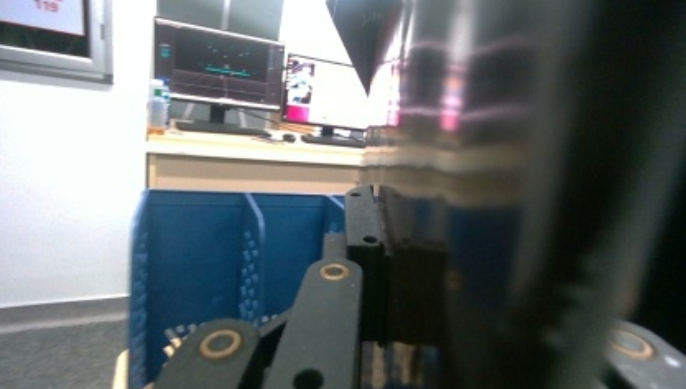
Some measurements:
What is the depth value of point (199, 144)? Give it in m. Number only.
1.42
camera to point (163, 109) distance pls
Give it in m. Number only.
1.40
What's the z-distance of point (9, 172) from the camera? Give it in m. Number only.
1.18
